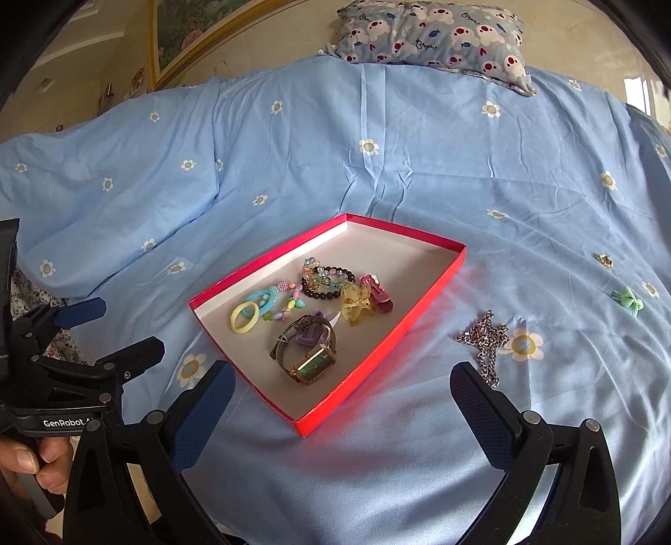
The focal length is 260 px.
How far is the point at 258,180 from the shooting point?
696 millimetres

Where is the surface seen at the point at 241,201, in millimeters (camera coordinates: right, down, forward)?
(-296, -258, 698)

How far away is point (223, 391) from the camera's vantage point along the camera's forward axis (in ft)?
0.297

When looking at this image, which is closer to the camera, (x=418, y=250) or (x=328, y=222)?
(x=418, y=250)

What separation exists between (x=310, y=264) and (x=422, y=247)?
6.29 inches

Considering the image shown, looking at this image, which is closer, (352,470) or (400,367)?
(352,470)

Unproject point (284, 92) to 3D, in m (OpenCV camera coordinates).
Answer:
(-0.166, -0.570, 0.581)

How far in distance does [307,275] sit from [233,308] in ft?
0.326

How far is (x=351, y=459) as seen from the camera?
0.139 meters

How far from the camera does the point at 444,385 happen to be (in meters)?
0.175

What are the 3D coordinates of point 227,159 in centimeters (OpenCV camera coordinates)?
(-38.6, -43.9, 74.2)

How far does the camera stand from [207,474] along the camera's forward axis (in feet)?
0.432

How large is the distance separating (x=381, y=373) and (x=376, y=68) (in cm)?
71.0

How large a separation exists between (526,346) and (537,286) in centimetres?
10.1

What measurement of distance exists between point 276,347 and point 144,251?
0.615 metres

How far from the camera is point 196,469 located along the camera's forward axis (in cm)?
13.5

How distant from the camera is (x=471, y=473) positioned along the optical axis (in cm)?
11.0

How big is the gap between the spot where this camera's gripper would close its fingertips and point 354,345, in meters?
0.102

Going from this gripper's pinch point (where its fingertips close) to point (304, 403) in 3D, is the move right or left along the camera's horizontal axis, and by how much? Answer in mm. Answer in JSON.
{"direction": "left", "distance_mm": 29}

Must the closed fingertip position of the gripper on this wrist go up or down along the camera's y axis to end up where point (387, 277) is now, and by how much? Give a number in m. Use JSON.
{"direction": "up", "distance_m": 0.049}

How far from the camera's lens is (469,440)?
0.131 m

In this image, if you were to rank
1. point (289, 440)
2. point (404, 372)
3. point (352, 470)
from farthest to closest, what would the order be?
1. point (404, 372)
2. point (289, 440)
3. point (352, 470)

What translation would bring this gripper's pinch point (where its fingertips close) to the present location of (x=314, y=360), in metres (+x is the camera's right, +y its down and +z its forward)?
(-0.021, 0.019, 0.064)

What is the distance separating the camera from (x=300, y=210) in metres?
0.580

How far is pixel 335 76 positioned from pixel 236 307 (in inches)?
25.05

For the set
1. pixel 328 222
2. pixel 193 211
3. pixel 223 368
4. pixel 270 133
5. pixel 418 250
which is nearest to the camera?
pixel 223 368

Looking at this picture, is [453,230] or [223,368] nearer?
[223,368]
